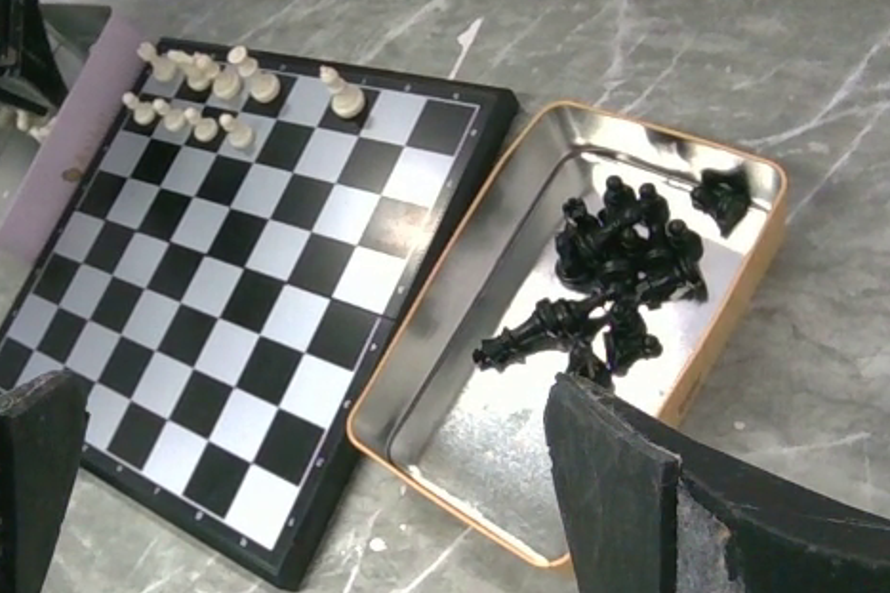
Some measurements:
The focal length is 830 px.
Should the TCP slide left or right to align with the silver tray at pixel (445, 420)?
Right.
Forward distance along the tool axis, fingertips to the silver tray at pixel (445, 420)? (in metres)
Roughly 0.133 metres.
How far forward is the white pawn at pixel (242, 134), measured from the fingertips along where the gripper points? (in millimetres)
Roughly 325 millimetres.
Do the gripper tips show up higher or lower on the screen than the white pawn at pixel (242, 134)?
Lower.
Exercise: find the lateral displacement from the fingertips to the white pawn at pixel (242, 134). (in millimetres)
Left: 59 millimetres.
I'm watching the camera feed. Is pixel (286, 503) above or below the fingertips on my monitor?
Below.
